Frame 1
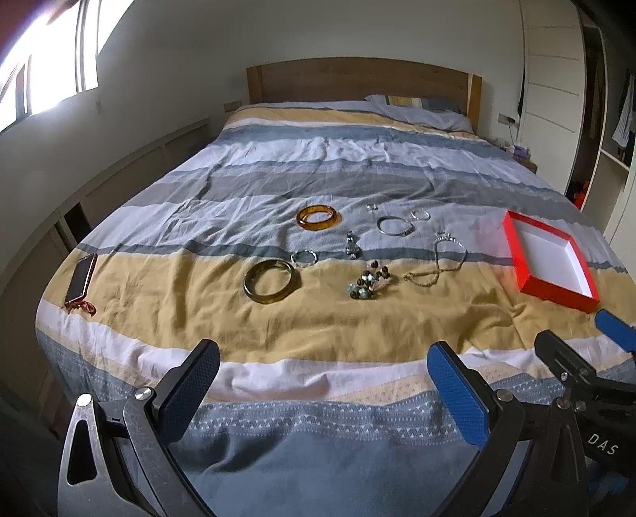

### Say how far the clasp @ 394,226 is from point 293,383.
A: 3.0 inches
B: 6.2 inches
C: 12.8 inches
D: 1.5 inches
C

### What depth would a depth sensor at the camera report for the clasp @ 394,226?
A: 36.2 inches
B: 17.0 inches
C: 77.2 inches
B

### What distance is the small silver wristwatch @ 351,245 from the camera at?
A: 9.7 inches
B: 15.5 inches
B

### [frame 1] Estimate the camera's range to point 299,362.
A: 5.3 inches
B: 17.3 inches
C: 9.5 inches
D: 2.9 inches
C

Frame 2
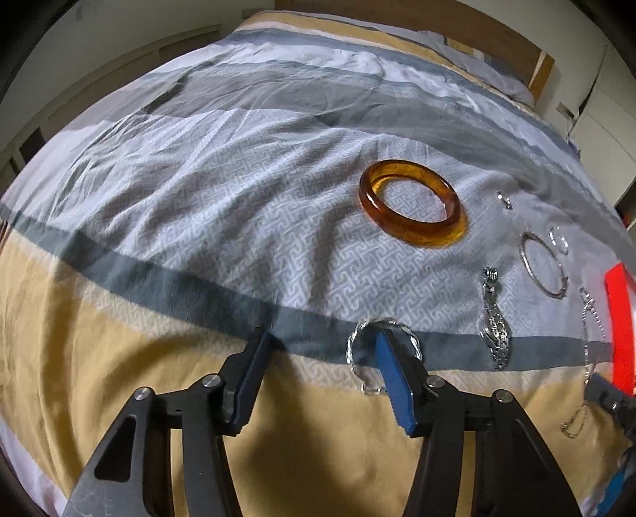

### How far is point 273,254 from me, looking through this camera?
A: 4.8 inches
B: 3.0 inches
A

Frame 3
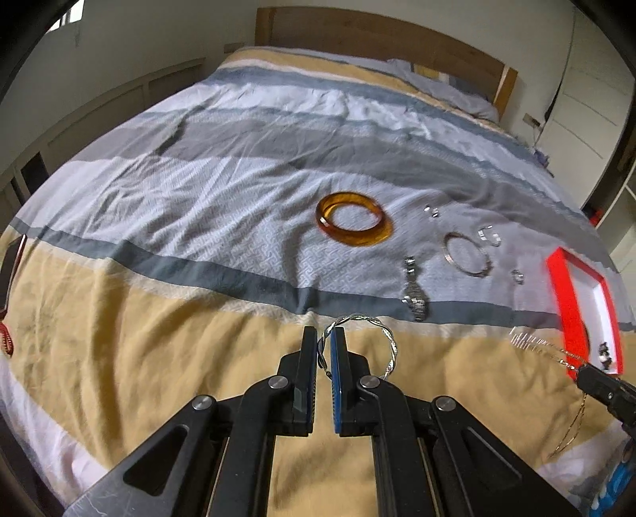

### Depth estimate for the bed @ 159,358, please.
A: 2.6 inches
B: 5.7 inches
B

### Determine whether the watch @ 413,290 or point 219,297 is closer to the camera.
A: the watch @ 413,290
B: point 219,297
B

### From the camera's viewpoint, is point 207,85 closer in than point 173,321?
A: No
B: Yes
A

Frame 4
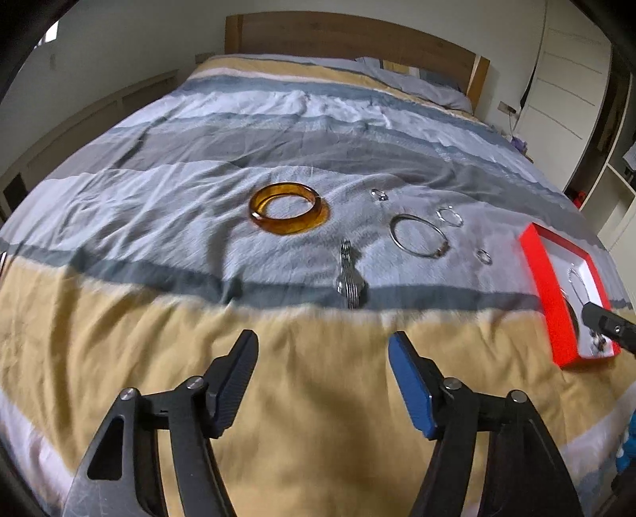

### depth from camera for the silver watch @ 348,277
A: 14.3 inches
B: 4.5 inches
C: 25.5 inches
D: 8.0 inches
D

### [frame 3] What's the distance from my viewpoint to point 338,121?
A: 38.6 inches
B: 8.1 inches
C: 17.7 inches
C

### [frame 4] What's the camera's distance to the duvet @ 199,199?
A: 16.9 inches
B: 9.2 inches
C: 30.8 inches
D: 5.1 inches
B

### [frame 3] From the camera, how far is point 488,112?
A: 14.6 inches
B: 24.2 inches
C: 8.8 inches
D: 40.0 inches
D

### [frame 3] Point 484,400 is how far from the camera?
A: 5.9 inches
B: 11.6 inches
A

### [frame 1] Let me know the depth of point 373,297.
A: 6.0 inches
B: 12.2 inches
B

